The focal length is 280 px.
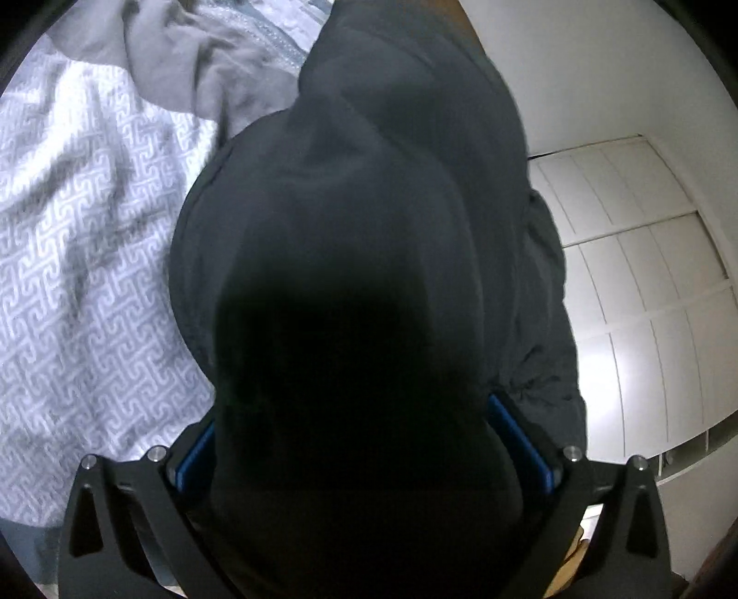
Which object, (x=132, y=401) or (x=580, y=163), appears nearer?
(x=132, y=401)

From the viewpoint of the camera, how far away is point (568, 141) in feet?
4.570

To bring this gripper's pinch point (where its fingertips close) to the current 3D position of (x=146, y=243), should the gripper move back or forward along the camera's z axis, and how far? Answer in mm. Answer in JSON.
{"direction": "back", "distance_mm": 57}

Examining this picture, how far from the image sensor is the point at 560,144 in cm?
144.3

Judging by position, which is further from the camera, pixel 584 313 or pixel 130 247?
pixel 584 313

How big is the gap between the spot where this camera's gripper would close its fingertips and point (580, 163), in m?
2.276

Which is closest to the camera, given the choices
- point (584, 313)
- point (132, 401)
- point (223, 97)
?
point (132, 401)

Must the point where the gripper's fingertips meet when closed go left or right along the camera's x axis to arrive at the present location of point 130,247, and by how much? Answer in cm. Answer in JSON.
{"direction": "left", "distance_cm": 7.7}

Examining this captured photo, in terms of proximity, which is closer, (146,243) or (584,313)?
(146,243)

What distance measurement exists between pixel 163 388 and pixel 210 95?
145 mm

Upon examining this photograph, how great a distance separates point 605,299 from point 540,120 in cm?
121.7

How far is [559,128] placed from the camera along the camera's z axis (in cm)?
130.8

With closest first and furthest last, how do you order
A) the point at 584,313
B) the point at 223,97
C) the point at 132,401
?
the point at 132,401
the point at 223,97
the point at 584,313

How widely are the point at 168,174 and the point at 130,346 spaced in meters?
0.068

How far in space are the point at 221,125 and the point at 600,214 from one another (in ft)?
6.605

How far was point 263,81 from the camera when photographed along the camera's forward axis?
0.147 meters

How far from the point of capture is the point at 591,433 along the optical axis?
1000mm

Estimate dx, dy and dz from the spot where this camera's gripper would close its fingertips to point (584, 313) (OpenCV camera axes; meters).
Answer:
(1.207, -0.022, 1.093)

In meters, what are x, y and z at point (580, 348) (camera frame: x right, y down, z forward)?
(1.148, 0.202, 1.185)

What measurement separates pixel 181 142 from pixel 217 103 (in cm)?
4.3

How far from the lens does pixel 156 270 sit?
76 mm

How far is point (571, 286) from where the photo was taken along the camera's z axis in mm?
1303

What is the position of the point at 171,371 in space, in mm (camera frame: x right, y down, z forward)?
(-64, 20, 76)

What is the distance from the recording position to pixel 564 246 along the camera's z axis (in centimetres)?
137.4

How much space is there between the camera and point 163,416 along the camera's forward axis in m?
0.068

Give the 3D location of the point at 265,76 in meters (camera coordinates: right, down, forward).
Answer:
(-0.076, -0.179, 0.151)

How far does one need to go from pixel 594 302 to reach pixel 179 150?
5.757 ft
